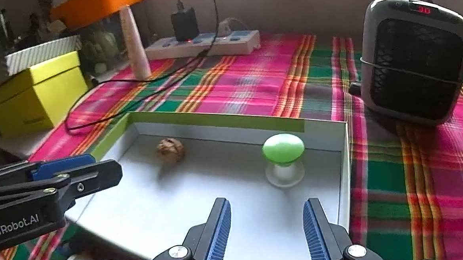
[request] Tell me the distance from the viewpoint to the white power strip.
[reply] Roughly 41.2 cm.
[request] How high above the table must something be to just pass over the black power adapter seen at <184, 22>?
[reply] It reaches 8.8 cm.
